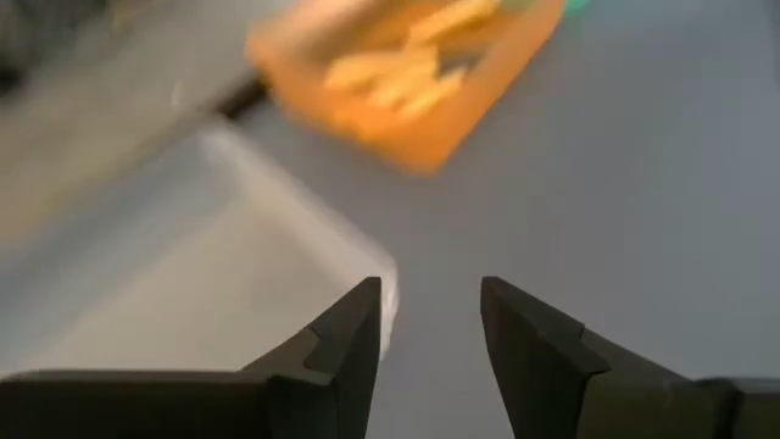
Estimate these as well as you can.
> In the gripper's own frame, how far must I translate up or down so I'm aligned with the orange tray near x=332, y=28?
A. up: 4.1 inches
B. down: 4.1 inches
A
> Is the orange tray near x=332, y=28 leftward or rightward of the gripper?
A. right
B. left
B
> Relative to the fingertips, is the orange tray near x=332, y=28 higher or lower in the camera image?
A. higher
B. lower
A
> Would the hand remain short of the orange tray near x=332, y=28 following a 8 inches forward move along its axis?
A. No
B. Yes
B
